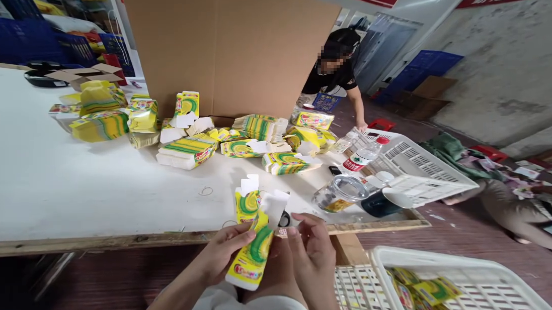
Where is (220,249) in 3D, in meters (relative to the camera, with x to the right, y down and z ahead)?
(-0.084, 0.185, 0.244)

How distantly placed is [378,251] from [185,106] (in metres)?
0.814

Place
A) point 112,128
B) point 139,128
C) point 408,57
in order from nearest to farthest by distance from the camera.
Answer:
point 139,128 → point 112,128 → point 408,57

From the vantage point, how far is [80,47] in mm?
1704

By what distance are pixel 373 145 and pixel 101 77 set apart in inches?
52.17

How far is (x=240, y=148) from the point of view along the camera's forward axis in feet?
1.746

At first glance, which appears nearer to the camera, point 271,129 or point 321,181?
point 271,129

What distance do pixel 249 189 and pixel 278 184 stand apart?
11.4 centimetres

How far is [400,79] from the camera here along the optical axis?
4263mm

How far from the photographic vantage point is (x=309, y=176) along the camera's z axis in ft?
2.068

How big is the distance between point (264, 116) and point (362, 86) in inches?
245.73

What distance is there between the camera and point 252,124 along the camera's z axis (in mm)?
537

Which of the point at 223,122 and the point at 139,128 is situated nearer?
the point at 139,128

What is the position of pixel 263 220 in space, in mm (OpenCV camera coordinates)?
(-24, 147, 285)

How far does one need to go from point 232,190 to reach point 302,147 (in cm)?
31.9

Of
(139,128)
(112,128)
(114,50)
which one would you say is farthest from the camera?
(114,50)

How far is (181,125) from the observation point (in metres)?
0.474

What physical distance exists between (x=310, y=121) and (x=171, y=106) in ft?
2.105

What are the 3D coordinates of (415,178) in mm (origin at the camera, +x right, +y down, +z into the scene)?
(698, 153, 940)

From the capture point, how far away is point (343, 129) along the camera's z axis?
2791 mm

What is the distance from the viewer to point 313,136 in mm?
665

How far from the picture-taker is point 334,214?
51.7cm
